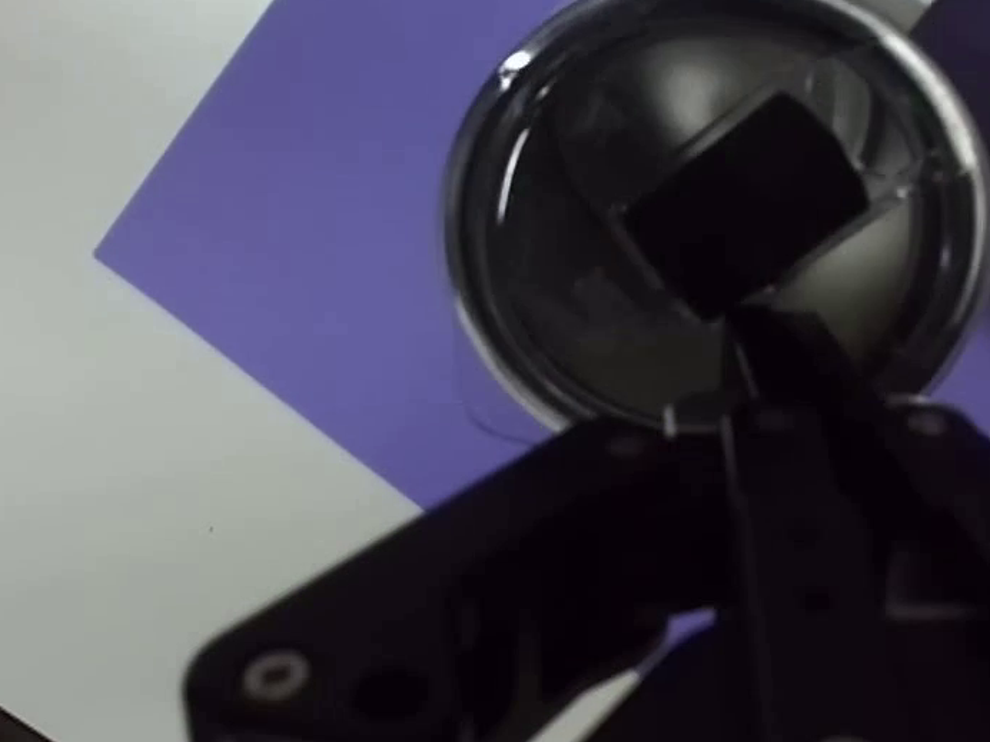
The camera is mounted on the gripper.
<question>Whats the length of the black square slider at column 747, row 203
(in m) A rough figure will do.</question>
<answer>Approx. 0.04 metres.</answer>
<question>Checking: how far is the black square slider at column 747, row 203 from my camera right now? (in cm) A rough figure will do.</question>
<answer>Approx. 17 centimetres.</answer>
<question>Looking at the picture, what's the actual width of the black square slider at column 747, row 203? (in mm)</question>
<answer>Approx. 24 millimetres.</answer>
